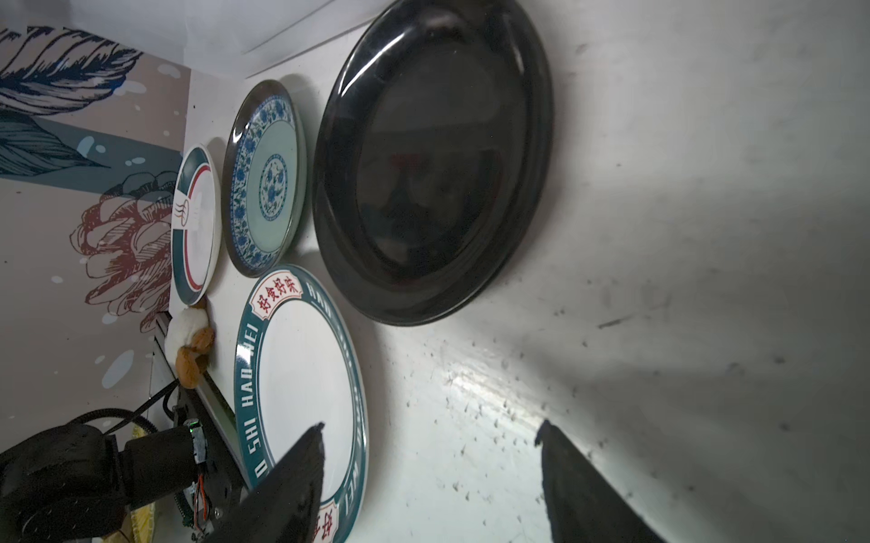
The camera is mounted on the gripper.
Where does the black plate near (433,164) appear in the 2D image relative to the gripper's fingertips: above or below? above
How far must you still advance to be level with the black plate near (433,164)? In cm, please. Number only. 9.2
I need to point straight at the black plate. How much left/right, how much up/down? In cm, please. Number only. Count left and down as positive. -0.2, -6.2
